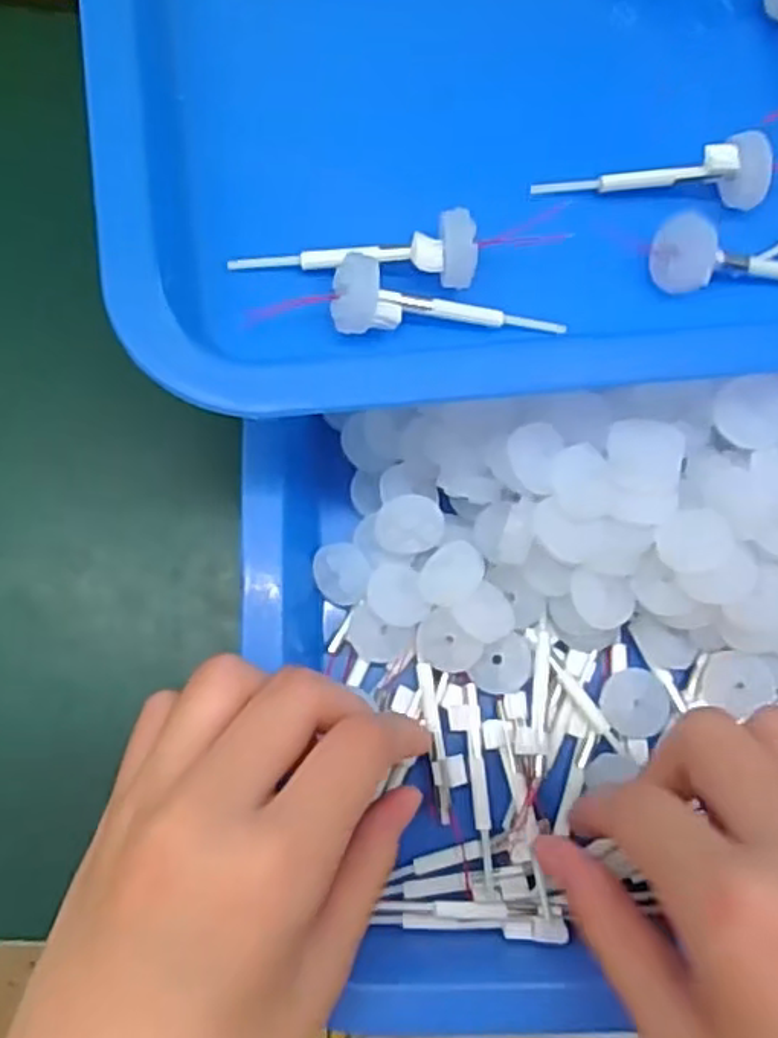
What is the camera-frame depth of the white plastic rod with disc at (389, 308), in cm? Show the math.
Edge pixels: (334, 326), (565, 328)
Actual span across the view ≈ 6.3 cm
Apparent span = √((565 − 334)² + (328 − 326)²) = 231 px
Focal length ≈ 870 px
Depth = focal length × actual span / apparent span = 870 × 6.3 / 231 = 23.7 cm
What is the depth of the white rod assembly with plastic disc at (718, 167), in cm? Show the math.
Edge pixels: (531, 197), (767, 137)
Actual span across the view ≈ 7.1 cm
Apparent span = √((767 − 531)² + (197 − 137)²) = 244 px
Depth = focal length × actual span / apparent span = 870 × 7.1 / 244 = 25.3 cm
